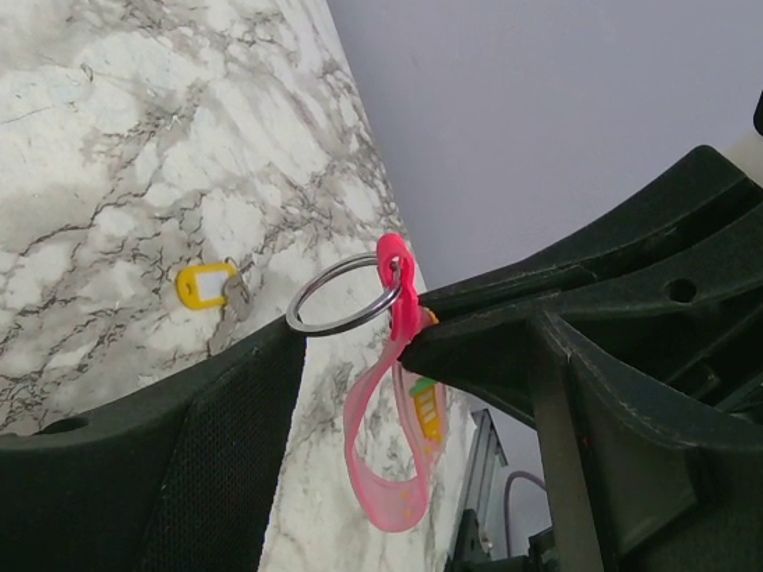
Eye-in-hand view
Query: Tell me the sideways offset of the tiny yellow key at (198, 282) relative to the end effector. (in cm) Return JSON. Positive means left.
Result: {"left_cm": 11.5}
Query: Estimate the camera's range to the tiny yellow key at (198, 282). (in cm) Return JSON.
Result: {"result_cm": 27.7}
